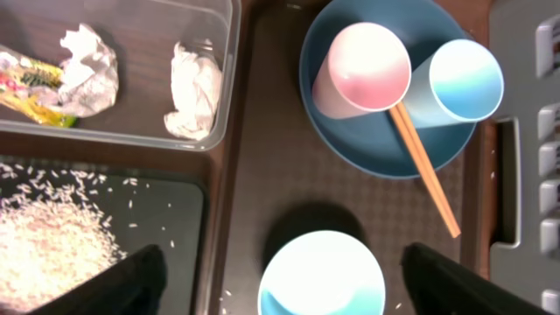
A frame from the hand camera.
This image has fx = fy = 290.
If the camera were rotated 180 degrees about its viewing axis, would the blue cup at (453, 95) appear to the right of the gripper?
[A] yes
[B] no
B
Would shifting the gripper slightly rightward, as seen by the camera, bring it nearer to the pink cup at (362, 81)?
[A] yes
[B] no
A
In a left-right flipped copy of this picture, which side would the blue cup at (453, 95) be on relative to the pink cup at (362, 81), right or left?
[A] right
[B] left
B
